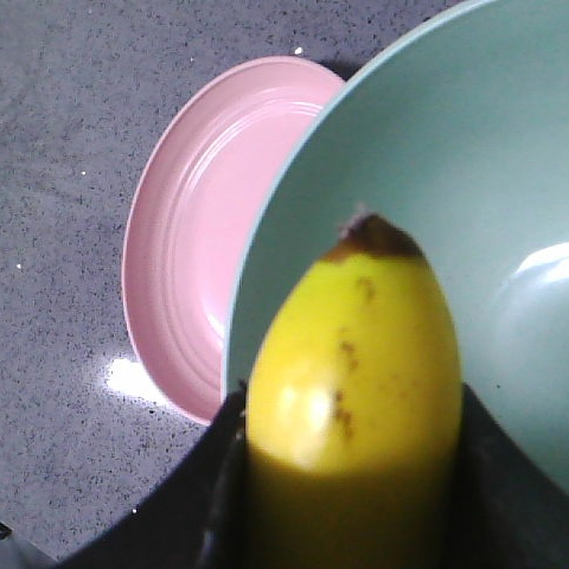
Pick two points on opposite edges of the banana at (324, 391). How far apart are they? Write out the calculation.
Actual size: about 3.3 cm
Edge pixels: (248, 391), (460, 391)
Apparent size = 460 - 248 = 212 px
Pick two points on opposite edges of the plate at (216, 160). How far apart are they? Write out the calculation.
Actual size: about 19.3 cm
Edge pixels: (149, 373), (269, 57)
Apparent size = sqrt((269 - 149)^2 + (373 - 57)^2) = 338 px
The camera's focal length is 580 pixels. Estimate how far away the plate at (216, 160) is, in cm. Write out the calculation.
Depth = focal length * actual size / apparent size = 580 * 19.3 / 338 = 33.1 cm
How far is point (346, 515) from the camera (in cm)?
7.9
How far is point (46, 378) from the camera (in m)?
0.466
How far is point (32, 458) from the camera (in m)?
0.457
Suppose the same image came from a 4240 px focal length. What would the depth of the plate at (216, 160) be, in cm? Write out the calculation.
Depth = focal length * actual size / apparent size = 4240 * 19.3 / 338 = 242.1 cm
